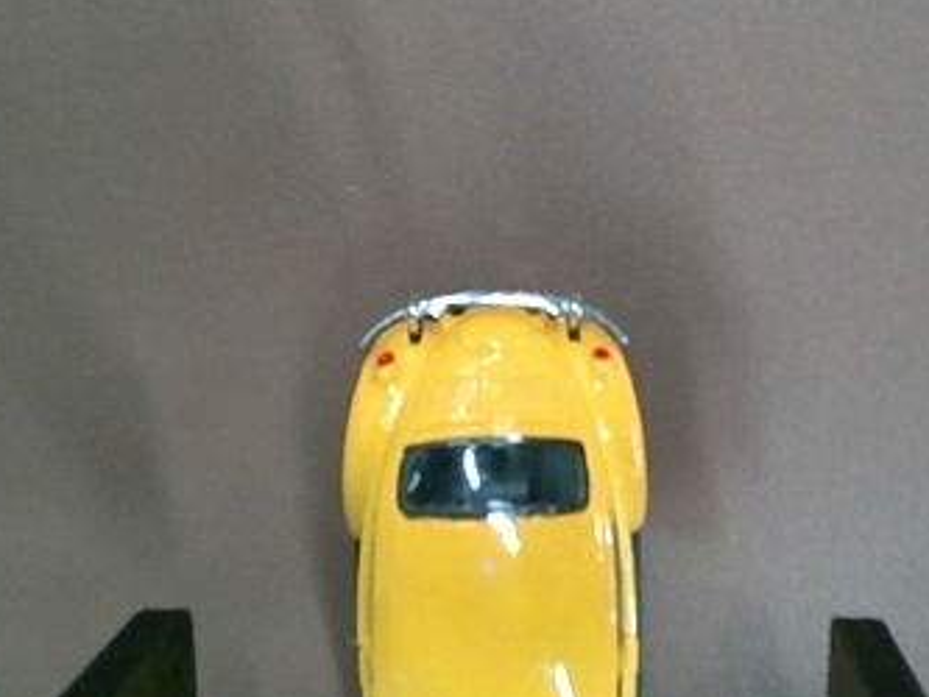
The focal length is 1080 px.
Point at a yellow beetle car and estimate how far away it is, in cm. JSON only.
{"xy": [495, 461], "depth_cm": 14.4}
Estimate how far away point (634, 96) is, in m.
0.17
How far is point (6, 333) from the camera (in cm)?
17.0
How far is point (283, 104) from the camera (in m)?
0.17
